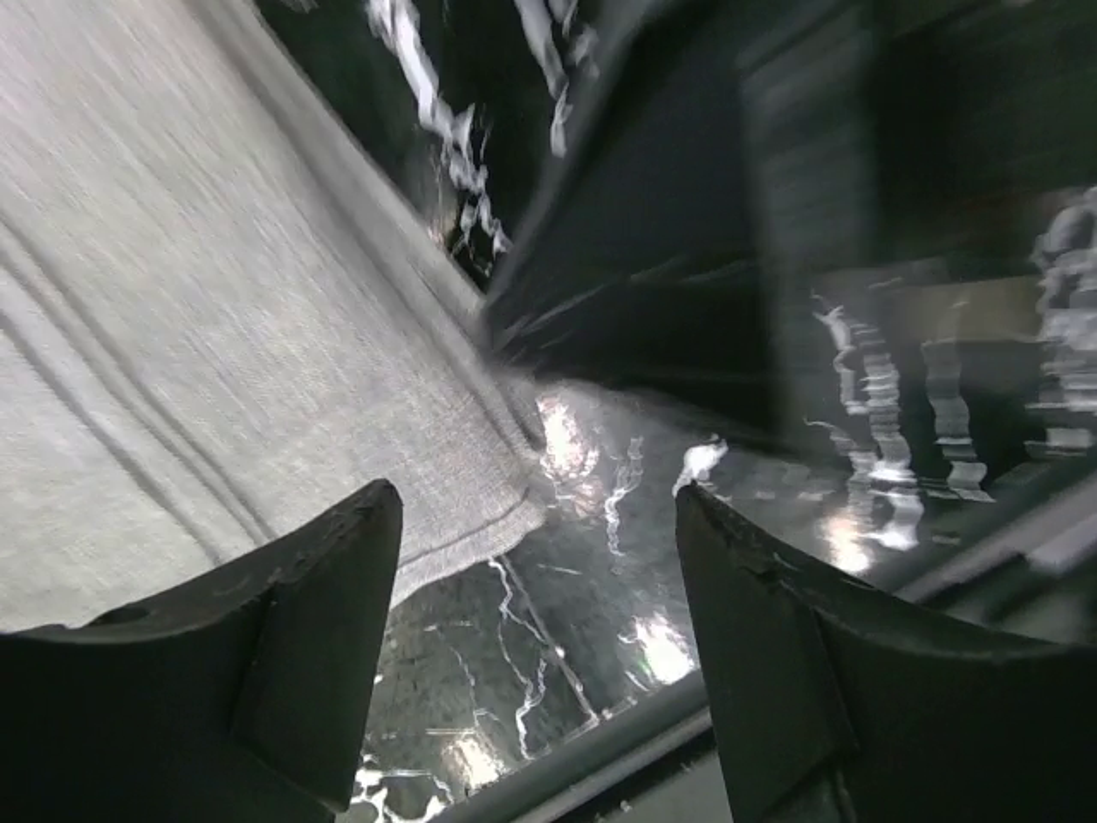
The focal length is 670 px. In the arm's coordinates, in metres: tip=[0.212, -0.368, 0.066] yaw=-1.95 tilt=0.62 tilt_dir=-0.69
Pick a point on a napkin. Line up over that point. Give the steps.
Napkin: pixel (208, 343)
Where the gripper would land: (499, 422)
Gap right in the image: about -0.081 m
Gap up in the image: about 0.028 m
Image right, in the arm's axes = (cos(yaw), sin(yaw)) = (cos(-1.95), sin(-1.95)) = (-0.370, -0.929)
Image up, in the arm's axes = (-sin(yaw), cos(yaw)) = (0.929, -0.370)
Move = gap right * image right + gap up * image up = -0.081 * (-0.370, -0.929) + 0.028 * (0.929, -0.370) = (0.056, 0.065) m
Goal = tip + move = (0.212, -0.368) + (0.056, 0.065) = (0.268, -0.303) m
Distance to move = sqrt(0.056^2 + 0.065^2) = 0.086 m
Already lined up (within 0.02 m)? 0.086 >= 0.02, so no
